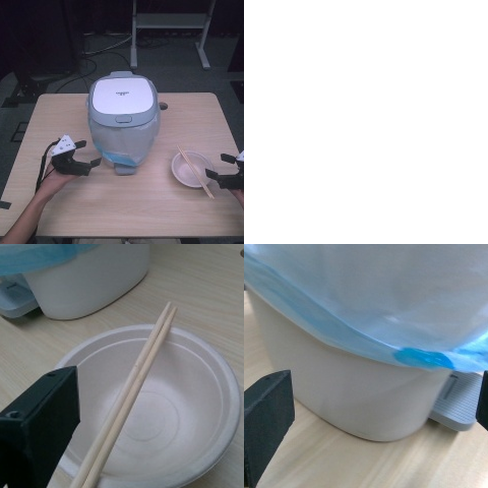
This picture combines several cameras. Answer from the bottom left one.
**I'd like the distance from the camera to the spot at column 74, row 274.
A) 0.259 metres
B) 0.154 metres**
A

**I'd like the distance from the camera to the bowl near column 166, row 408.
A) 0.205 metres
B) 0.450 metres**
A

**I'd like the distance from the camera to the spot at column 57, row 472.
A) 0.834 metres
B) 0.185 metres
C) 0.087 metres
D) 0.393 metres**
B

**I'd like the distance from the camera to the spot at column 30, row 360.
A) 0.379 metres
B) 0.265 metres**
B

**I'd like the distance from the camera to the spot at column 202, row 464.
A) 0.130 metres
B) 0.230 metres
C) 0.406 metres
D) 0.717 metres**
A

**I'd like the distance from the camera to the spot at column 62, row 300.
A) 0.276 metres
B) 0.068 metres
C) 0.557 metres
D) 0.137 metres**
A

